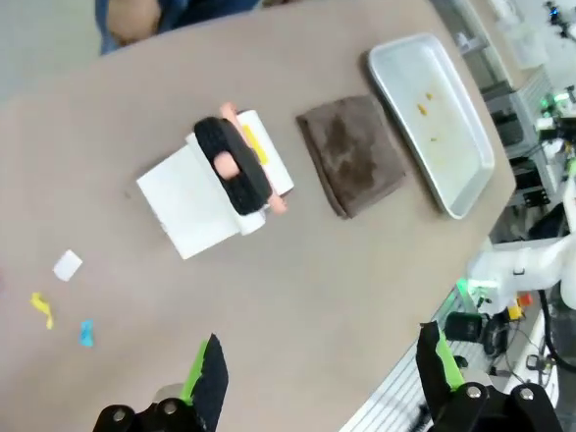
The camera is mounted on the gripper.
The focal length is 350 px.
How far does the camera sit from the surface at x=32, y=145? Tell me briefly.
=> It's roughly 30.8cm from the lens.
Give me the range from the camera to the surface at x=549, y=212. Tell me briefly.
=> It's about 199.4cm away.
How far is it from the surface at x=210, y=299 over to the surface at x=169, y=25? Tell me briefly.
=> I'd say 44.4cm.
